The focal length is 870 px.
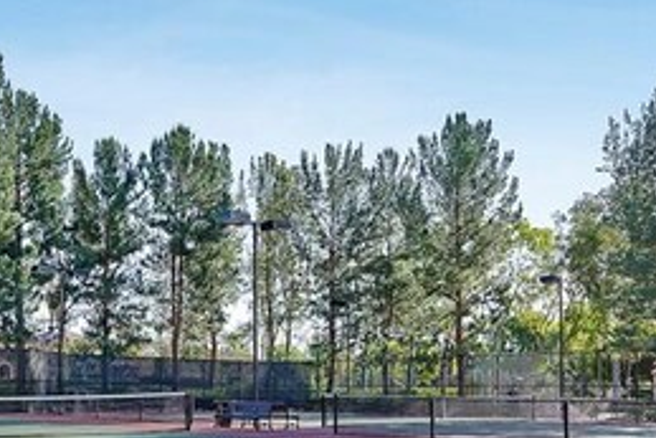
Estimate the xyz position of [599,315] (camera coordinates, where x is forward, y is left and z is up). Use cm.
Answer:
(5549, -1594, -597)

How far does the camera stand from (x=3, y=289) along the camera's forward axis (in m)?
35.4

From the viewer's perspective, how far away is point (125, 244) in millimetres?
41013

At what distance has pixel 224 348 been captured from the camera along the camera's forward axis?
62.7m

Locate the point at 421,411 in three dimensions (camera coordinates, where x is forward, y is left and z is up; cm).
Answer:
(3473, -356, -762)

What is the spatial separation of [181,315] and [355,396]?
397 inches

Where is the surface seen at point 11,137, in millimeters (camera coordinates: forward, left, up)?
(36610, 13814, 3575)

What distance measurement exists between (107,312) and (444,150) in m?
17.9

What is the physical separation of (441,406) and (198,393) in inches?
392

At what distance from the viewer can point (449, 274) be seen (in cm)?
4227

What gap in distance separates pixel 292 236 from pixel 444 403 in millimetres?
17262

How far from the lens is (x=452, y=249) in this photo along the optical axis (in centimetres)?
4255

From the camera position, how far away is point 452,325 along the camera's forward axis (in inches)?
1827

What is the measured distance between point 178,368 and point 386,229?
46.0ft

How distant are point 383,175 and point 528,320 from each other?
2338cm

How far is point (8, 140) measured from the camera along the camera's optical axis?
119 ft

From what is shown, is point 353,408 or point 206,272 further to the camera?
point 206,272

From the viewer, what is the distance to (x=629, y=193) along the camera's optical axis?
38.3 meters

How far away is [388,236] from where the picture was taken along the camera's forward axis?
45.9 metres
